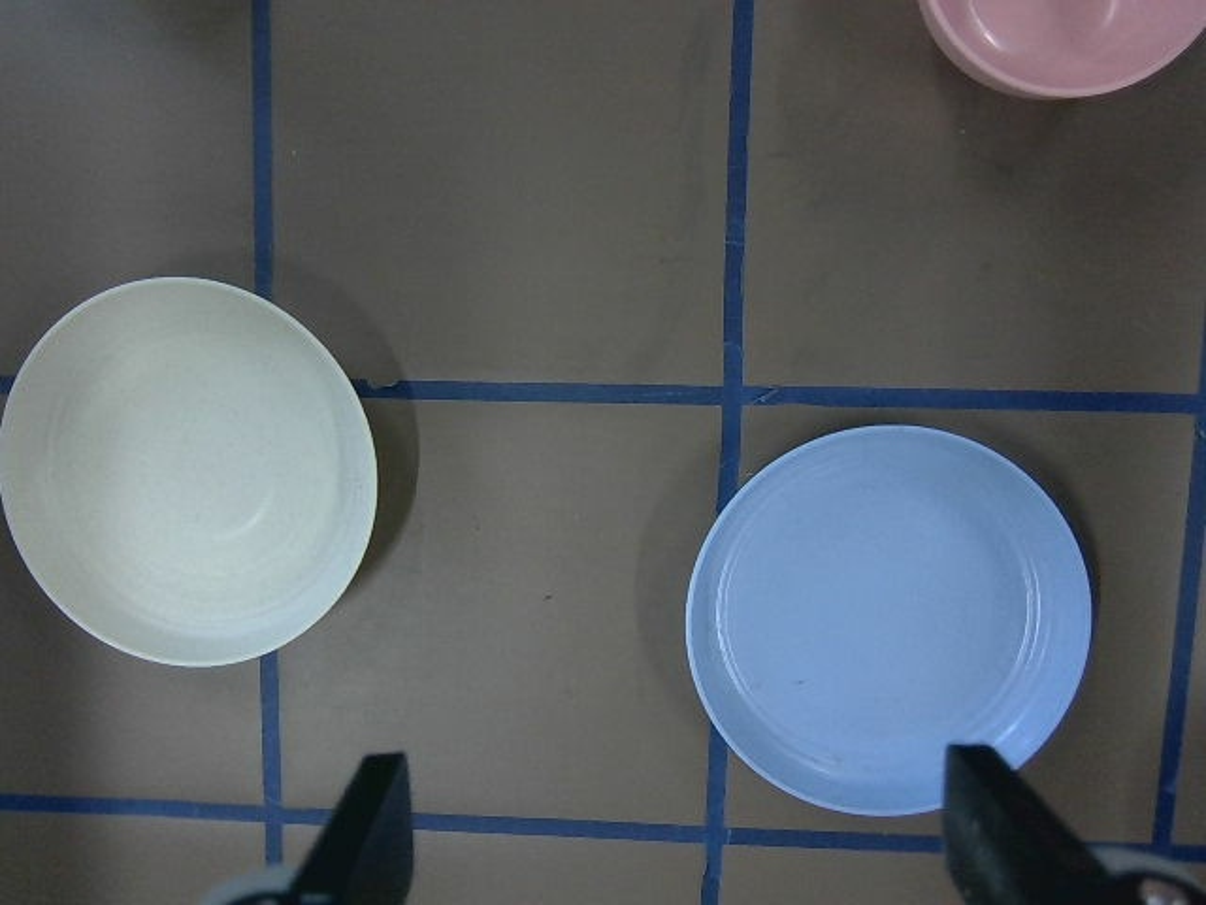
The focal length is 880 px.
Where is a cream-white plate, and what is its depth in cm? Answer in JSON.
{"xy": [185, 470], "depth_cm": 47.0}
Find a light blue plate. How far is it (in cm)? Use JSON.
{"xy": [890, 619], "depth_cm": 45.9}
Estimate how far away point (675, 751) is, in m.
0.477
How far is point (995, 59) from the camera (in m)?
0.417
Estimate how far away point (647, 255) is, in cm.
45.1
